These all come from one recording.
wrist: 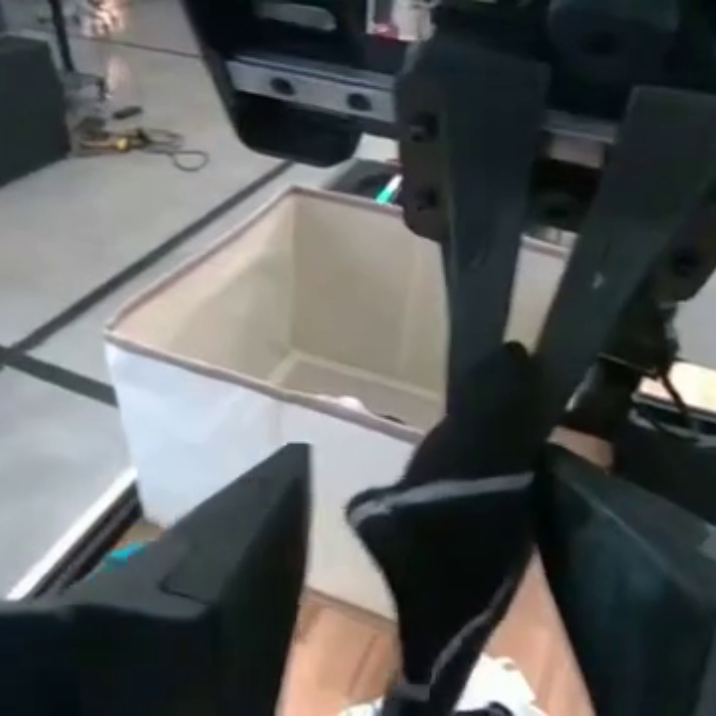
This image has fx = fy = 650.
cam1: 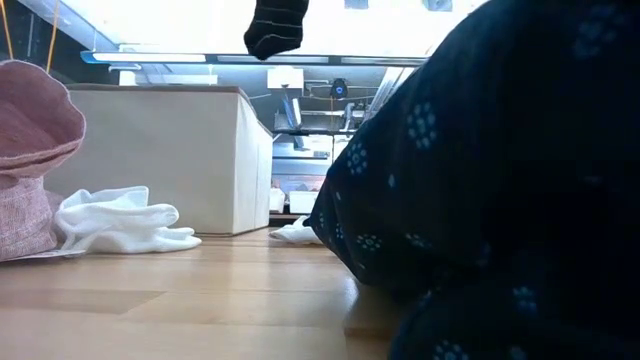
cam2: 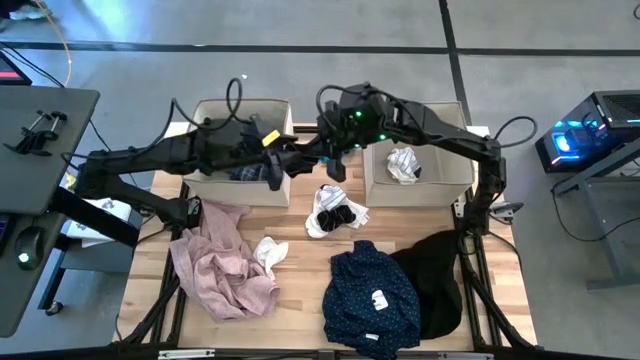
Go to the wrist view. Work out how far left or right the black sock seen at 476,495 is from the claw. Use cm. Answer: right 0.7
